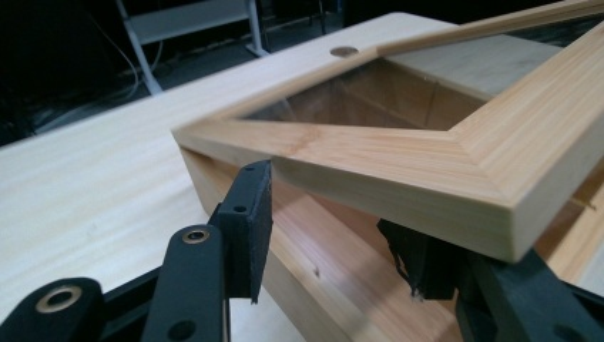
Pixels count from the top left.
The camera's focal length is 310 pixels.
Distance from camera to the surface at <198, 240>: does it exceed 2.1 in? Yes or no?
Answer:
yes
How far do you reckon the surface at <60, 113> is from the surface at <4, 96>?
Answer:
11.4 in
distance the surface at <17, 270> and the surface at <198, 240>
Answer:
11.0 in
